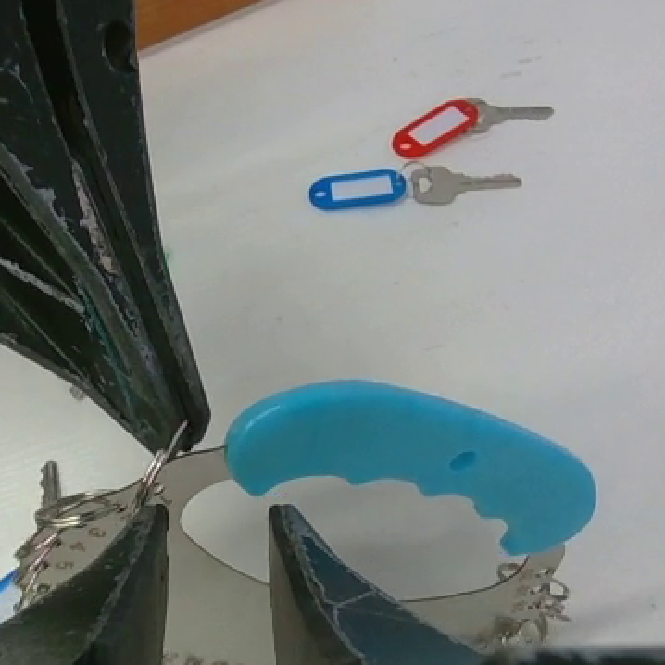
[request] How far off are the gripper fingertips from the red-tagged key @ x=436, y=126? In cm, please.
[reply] 30.7 cm.
